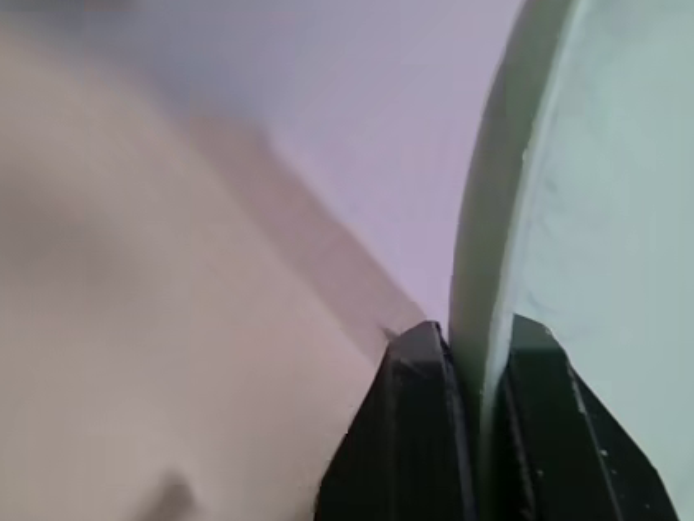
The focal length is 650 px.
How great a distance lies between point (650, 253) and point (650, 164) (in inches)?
0.72

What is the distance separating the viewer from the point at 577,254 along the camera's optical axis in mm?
118

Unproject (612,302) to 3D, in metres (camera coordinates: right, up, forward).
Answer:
(0.052, -0.008, 0.125)

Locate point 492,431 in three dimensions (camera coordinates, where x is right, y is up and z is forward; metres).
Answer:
(0.016, -0.019, 0.071)

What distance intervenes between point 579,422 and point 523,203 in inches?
0.96

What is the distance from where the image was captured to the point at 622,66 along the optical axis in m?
0.12

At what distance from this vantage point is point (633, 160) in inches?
4.84

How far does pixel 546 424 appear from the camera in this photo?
6.7cm

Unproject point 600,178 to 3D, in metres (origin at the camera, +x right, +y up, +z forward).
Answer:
(0.047, 0.015, 0.119)

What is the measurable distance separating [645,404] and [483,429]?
0.08 meters

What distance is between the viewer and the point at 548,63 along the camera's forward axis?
7.1 centimetres

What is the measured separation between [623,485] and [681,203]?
9.1cm

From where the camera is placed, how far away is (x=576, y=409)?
6.8cm

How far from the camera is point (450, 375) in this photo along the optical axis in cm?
7.4

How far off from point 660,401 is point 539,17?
0.333ft

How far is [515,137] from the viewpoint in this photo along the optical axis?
7.3 cm

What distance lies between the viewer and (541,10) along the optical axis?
76 millimetres
